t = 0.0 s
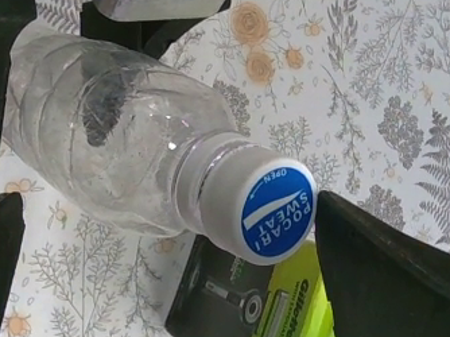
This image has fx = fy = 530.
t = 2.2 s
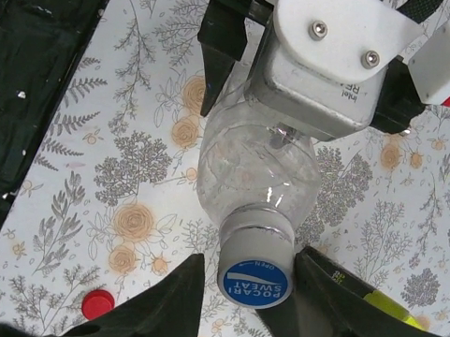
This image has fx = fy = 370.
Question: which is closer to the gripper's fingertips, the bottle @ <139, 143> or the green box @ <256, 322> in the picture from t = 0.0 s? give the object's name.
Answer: bottle

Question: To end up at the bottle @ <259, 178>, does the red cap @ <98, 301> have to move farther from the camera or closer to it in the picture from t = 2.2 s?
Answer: closer

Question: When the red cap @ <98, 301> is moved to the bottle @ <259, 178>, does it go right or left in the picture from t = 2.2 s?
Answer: right

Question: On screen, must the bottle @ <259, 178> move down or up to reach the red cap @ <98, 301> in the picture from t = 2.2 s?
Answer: down

